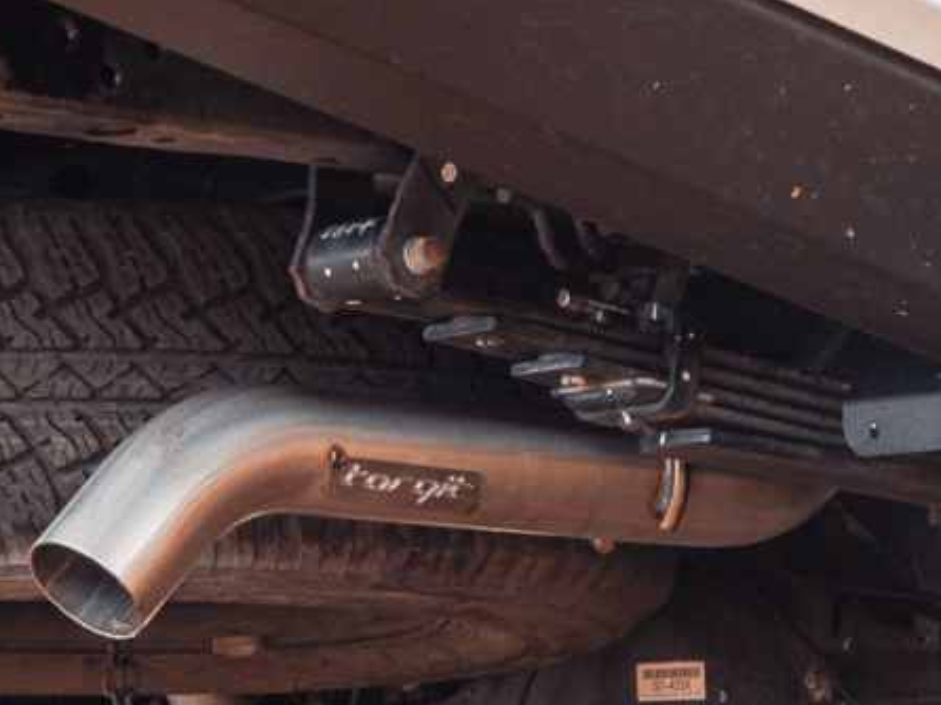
Report the point-to-point distance between the exhaust pipe at (370,484) and the black metal bracket at (91,81). Round it. Don't use digits.
Thirty-two centimetres.
How distant is the surface at (836,58) from the surface at (513,153)? Round it. Don't use digits.
Nineteen centimetres.
Please tell me the depth of the exhaust pipe at (370,484) as seen from the camera. Round it. Don't use digits.
Two hundred eight centimetres.
What's the straight distance from the surface at (887,134) over to the surface at (847,408)? Round it. Don't use digits.
Twenty-six centimetres.
Camera distance of the black metal bracket at (91,81)? Round it. Don't use digits.
One hundred ninety-three centimetres.
Depth to the surface at (513,153), please. Round it. Don't use digits.
One hundred eighty-four centimetres.
Less than 130 centimetres from the camera: is that where the surface at (887,134) is?
No.
